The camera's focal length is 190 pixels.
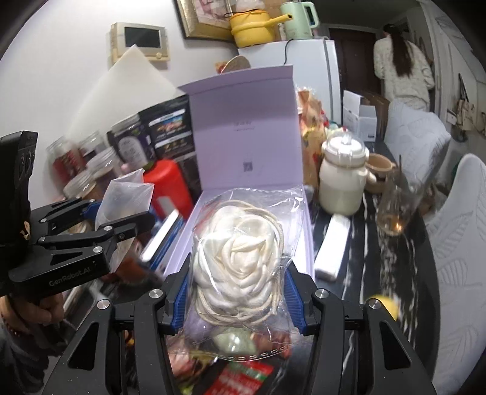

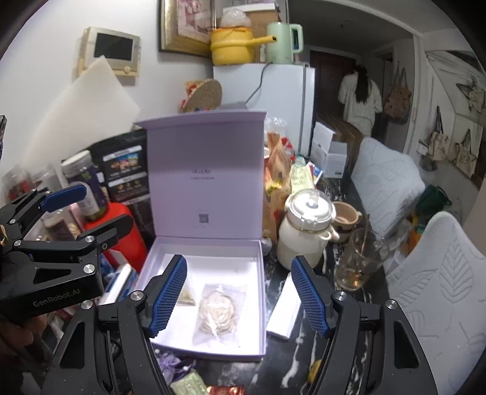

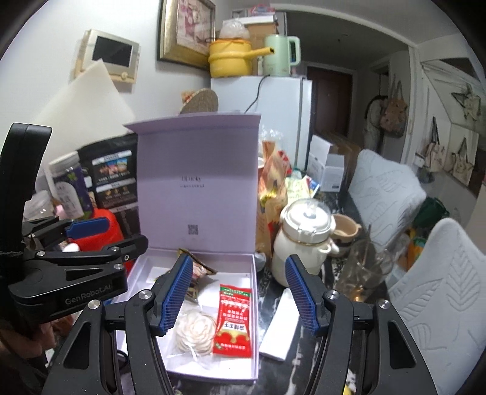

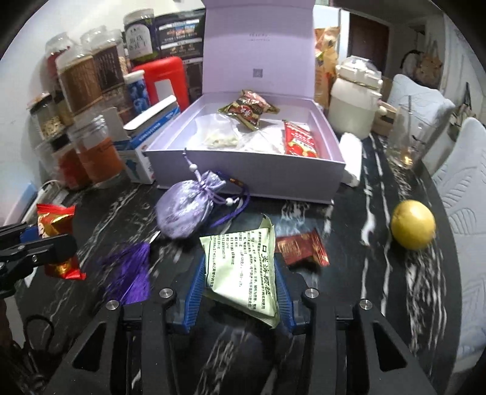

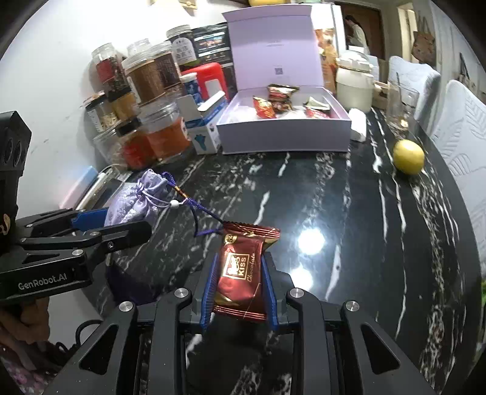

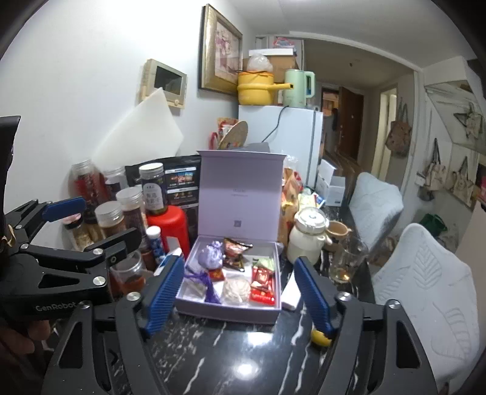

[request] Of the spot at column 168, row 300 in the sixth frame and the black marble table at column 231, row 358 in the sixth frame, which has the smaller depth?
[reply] spot at column 168, row 300 in the sixth frame
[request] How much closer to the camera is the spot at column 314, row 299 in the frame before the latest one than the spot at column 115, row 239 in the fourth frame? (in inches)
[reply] 4.3
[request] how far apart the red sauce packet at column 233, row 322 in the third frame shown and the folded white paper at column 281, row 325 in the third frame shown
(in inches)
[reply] 3.0
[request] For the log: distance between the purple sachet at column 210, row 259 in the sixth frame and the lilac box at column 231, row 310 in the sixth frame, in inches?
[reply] 5.5
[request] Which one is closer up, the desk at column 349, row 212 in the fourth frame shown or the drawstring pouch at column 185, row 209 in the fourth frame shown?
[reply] drawstring pouch
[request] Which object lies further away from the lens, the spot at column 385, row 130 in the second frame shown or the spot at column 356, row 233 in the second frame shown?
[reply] spot at column 385, row 130 in the second frame shown
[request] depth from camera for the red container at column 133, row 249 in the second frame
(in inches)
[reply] 12.0
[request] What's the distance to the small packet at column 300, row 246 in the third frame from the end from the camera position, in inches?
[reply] 6.1
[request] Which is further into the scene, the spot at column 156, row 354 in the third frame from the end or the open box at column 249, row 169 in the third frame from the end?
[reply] open box at column 249, row 169 in the third frame from the end
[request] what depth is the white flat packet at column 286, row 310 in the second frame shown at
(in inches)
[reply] 10.9
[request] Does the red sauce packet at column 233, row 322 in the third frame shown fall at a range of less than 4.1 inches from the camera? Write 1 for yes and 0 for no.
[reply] 0
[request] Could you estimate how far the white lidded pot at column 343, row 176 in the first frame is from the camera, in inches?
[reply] 11.3
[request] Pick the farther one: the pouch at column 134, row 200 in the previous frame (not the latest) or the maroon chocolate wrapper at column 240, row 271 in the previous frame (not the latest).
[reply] pouch
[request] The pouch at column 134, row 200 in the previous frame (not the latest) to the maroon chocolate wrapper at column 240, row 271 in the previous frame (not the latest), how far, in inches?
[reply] 3.8
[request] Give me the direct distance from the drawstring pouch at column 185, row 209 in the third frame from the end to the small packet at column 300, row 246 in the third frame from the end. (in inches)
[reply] 4.2
